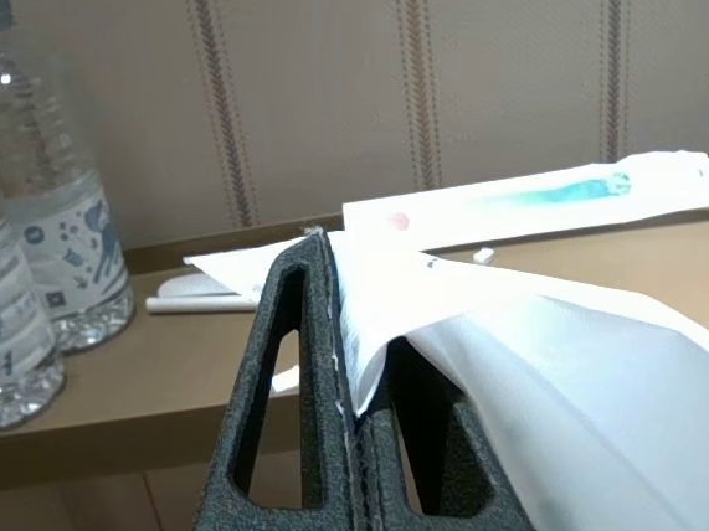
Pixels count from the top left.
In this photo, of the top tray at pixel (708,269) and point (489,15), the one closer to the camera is the top tray at pixel (708,269).
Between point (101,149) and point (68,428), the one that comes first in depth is point (68,428).
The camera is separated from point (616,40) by 51.6 centimetres.
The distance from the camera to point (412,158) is 52.7 centimetres.
